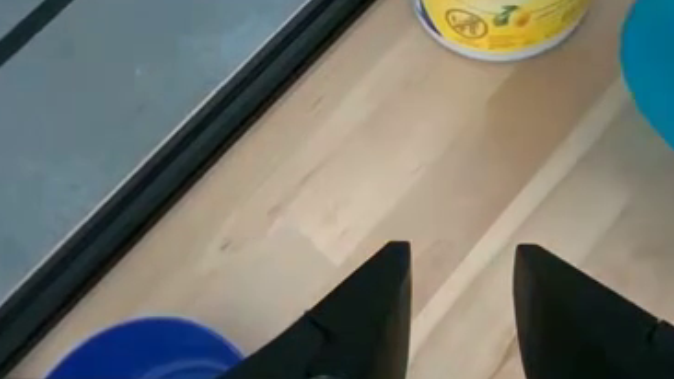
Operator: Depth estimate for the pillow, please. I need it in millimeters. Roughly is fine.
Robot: I can't see the pillow here.
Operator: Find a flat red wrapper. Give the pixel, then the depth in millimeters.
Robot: I can't answer that: there isn't a flat red wrapper in the photo.
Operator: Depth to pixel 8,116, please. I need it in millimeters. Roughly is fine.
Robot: Approx. 1501 mm
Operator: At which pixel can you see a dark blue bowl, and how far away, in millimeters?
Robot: 142,352, 282 mm
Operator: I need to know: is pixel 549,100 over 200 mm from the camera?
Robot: Yep
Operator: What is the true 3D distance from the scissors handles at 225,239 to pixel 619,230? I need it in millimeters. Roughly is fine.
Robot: I can't tell, because I don't see any scissors handles.
